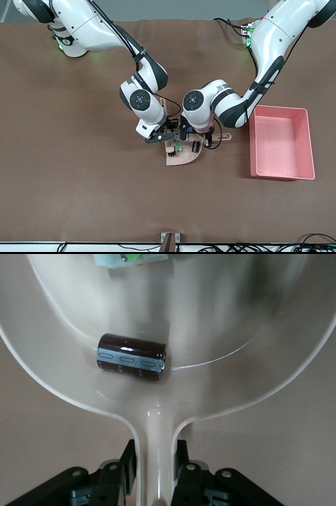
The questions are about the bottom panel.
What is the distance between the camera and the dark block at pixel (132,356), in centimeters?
The dark block at pixel (132,356) lies at roughly 15.6cm from the camera.

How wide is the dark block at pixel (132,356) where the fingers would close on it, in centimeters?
The dark block at pixel (132,356) is approximately 2.7cm in width.

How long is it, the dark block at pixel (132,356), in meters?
The actual length of the dark block at pixel (132,356) is close to 0.053m.

